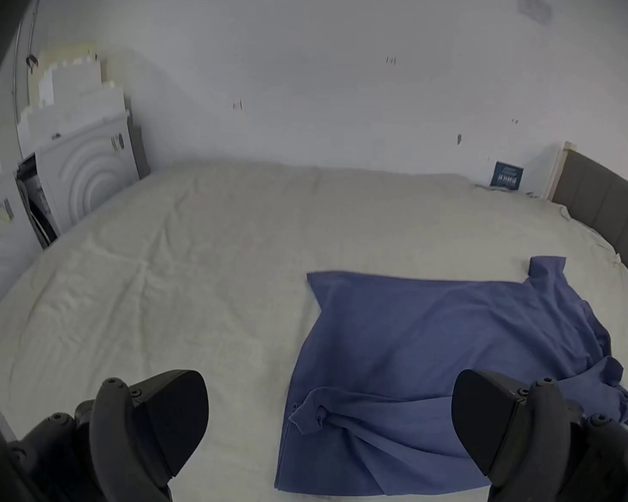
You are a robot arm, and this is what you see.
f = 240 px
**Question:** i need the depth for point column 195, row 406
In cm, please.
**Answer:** 7.4 cm

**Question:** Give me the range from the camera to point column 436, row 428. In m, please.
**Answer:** 0.209 m

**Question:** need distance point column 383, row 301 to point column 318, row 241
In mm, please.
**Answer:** 191 mm

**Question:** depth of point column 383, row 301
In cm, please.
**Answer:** 36.7 cm

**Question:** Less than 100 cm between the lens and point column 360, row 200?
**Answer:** yes

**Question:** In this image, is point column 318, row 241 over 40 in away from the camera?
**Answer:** no

